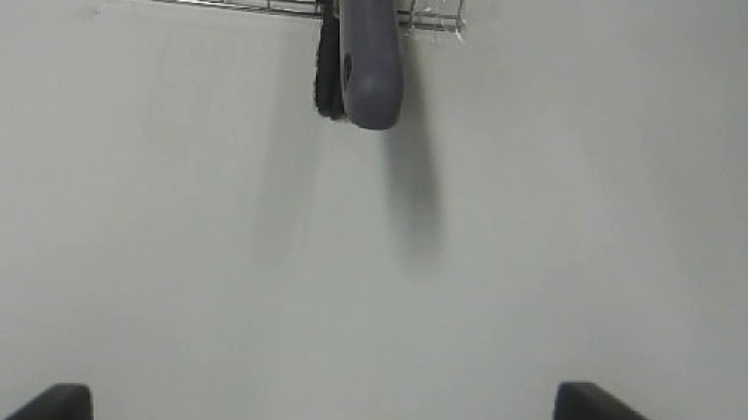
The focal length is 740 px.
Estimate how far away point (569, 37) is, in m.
0.56
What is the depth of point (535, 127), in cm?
50.1
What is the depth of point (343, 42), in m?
0.34
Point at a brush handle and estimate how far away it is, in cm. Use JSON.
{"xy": [371, 73], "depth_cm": 31.5}
